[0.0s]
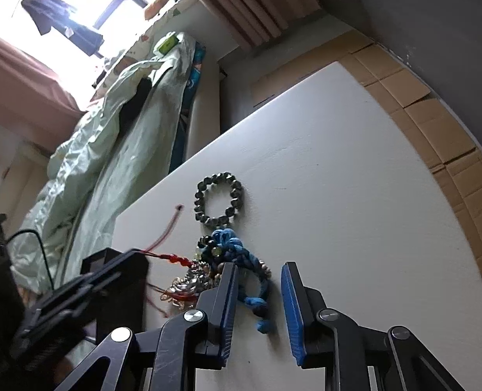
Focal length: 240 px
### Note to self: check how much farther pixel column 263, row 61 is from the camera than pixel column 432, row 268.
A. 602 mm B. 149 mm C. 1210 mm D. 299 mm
C. 1210 mm

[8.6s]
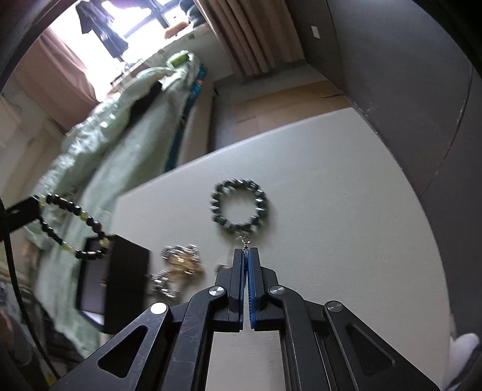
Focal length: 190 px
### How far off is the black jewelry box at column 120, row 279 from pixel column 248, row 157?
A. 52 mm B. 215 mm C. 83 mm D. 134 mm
B. 215 mm

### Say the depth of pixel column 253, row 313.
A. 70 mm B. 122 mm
A. 70 mm

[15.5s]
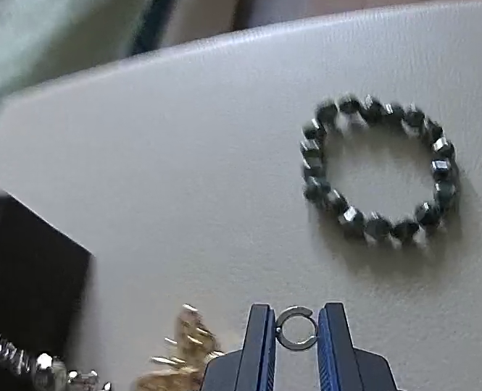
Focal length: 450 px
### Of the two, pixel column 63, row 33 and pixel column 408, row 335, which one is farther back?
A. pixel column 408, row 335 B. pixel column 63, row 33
B. pixel column 63, row 33

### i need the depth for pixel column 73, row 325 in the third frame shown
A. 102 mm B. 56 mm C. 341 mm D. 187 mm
D. 187 mm

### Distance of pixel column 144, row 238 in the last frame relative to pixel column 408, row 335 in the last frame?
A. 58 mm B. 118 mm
B. 118 mm

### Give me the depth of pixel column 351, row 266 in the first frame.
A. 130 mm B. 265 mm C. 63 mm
A. 130 mm

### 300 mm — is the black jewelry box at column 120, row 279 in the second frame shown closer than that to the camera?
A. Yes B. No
A. Yes

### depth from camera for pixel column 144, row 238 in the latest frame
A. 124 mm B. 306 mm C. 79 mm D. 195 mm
D. 195 mm

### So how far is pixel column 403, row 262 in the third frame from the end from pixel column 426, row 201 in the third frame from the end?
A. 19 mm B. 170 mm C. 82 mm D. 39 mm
D. 39 mm

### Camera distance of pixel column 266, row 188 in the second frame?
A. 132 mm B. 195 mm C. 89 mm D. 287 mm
B. 195 mm

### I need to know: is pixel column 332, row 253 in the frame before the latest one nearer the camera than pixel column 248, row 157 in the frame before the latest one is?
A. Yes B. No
A. Yes

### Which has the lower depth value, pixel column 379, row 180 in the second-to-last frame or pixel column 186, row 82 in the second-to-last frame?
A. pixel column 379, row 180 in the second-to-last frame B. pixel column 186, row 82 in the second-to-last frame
A. pixel column 379, row 180 in the second-to-last frame

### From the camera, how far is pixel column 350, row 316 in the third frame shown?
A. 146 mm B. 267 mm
A. 146 mm

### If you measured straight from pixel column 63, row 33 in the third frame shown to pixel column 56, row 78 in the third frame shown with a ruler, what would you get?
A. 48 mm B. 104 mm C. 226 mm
A. 48 mm

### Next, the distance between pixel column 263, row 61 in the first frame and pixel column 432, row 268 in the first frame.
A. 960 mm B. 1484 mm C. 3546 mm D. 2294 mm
B. 1484 mm

